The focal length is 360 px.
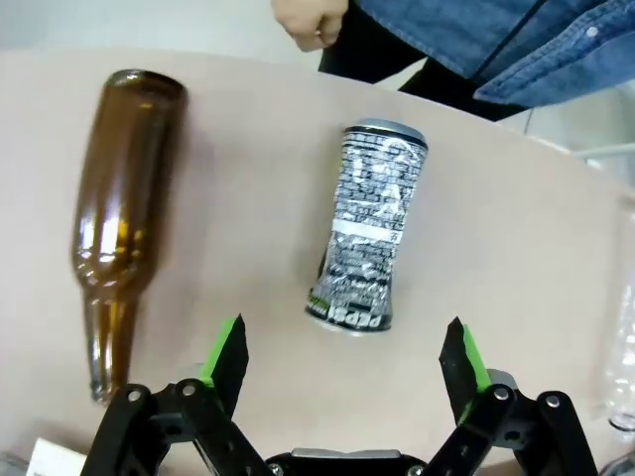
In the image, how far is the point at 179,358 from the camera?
221 mm

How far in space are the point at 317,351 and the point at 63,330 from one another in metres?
0.184

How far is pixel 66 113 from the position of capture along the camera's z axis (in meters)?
0.197

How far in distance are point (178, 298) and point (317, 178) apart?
0.118 meters

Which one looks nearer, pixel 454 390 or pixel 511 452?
pixel 454 390

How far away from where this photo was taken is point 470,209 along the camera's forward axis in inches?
9.35

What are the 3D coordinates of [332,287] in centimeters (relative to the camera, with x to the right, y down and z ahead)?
(0.8, 2.3, 18.5)

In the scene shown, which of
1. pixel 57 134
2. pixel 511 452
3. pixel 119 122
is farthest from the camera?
pixel 511 452

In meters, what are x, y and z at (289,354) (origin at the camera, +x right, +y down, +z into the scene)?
(-0.019, 0.073, 0.229)

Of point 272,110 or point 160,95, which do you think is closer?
point 160,95

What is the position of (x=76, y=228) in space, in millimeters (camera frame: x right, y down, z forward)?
(-130, -8, 165)

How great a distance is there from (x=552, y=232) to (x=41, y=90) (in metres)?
0.410

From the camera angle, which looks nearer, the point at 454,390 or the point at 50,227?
the point at 454,390

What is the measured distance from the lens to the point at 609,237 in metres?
0.258

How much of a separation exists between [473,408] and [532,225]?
207 mm

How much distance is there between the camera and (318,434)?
0.777 ft

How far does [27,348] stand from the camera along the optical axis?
0.205 meters

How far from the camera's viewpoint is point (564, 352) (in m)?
0.260

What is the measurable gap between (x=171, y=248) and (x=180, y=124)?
7.9 centimetres

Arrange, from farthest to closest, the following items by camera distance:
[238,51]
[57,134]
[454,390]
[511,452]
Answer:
[238,51]
[511,452]
[57,134]
[454,390]

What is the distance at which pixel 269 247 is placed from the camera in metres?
0.223

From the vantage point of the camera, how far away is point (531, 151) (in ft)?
0.790

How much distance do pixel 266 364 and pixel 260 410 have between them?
3.6cm
